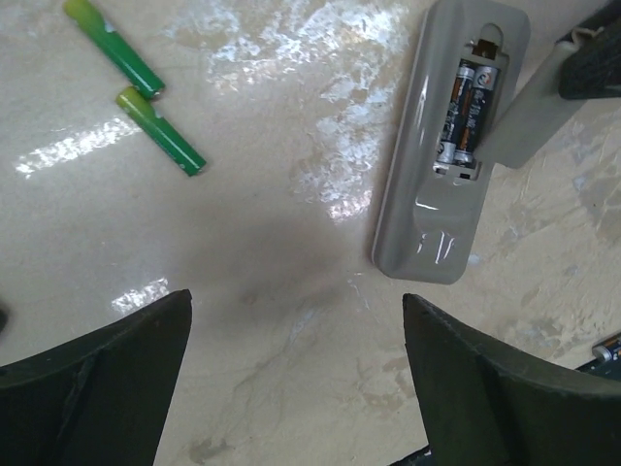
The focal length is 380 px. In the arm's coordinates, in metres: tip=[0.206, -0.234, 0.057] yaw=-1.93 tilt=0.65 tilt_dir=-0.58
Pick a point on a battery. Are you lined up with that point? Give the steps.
Battery: pixel (458, 107)
Where the gripper would land, going straight down: (284, 265)
Gap right in the picture ≈ 0.077 m
Gap up in the picture ≈ 0.076 m
Picture right, in the arm's axes = (cos(yaw), sin(yaw)) = (cos(-1.93), sin(-1.93)) = (-0.352, -0.936)
Picture up, in the arm's axes = (-sin(yaw), cos(yaw)) = (0.936, -0.352)
Move = gap right × picture right + gap up × picture up = 0.077 × (-0.352, -0.936) + 0.076 × (0.936, -0.352) = (0.044, -0.099) m
New position = tip + move = (0.206, -0.234) + (0.044, -0.099) = (0.250, -0.333) m
Length of the move = √(0.044² + (-0.099)²) = 0.108 m
Lined up (within 0.02 m)? 0.108 ≥ 0.02, so no
